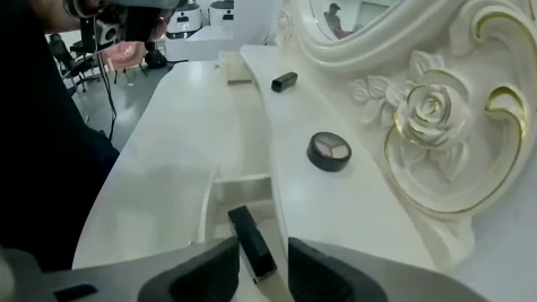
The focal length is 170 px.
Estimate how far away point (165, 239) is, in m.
0.183
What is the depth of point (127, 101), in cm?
132.5
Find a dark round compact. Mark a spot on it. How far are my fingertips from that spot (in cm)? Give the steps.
Where the fingertips would meet: at (255, 237), depth ≈ 10.7 cm
Dark round compact: at (328, 151), depth ≈ 18.0 cm
Forward = object depth - fingertip depth = 18.0 - 10.7 = 7.3 cm
Right of the fingertips ≈ 7.5 cm
Down from the fingertips ≈ -6.0 cm
Total distance = √(forward² + right² + down²) = √(7.3² + 7.5² + (-6.0)²) = 12.1 cm
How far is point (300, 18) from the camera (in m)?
0.338
